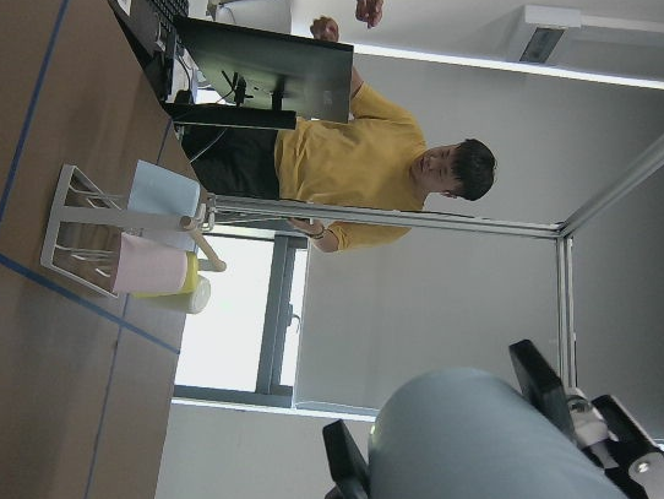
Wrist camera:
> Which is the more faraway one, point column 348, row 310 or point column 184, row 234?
point column 348, row 310
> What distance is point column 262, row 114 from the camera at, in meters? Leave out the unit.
1.23
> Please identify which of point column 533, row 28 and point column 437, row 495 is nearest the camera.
point column 437, row 495
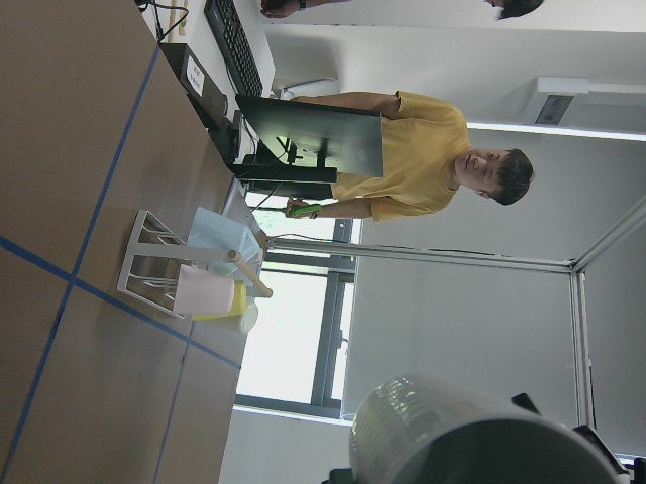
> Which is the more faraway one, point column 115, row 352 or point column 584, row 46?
point column 584, row 46
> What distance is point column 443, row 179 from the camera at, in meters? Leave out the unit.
1.69
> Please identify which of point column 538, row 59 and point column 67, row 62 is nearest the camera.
point column 67, row 62
